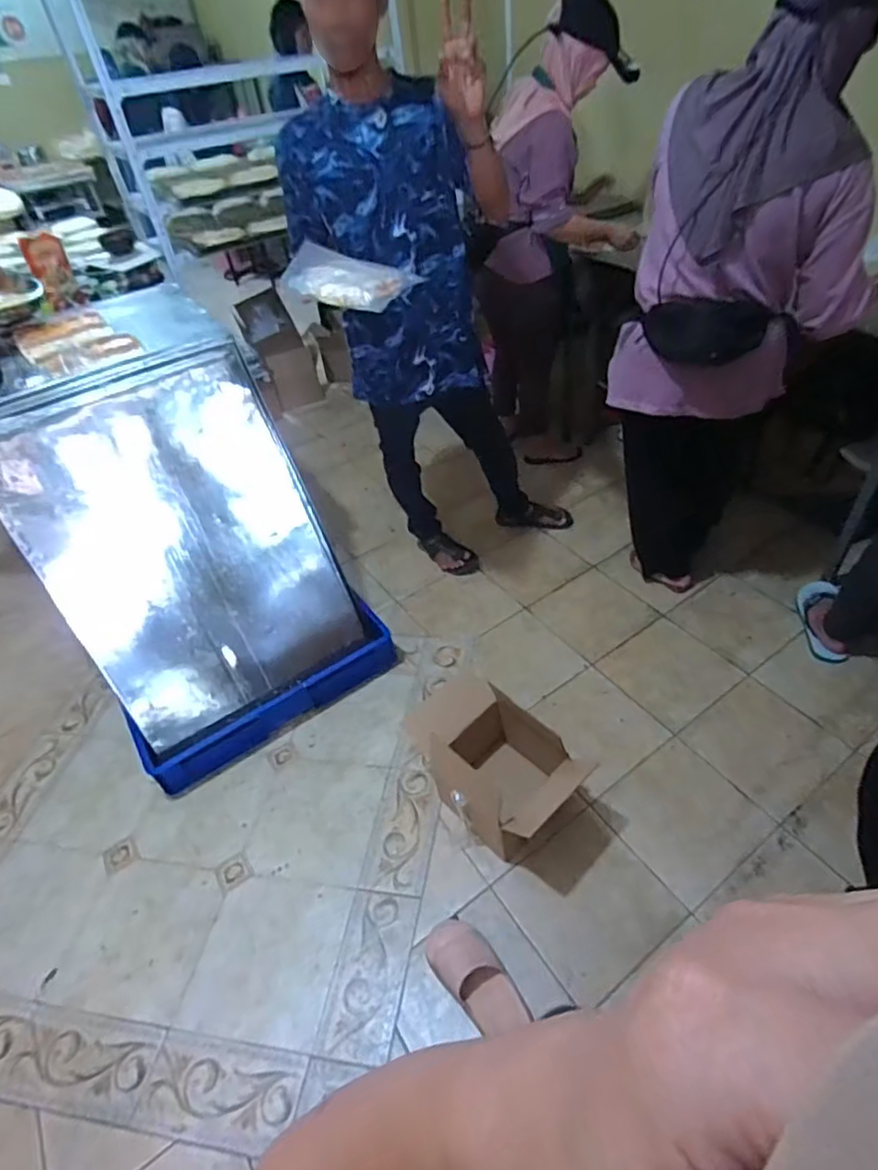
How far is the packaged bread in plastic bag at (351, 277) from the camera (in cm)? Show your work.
Edges: (293, 256), (409, 290)
Real size: about 25.3 cm
Size in the image = sqrt((409 - 293)^2 + (290 - 256)^2) = 121 px
Focal length: about 600 px
Distance from the camera = focal length * real size / size in the image = 600 * 25.3 / 121 = 125.5 cm
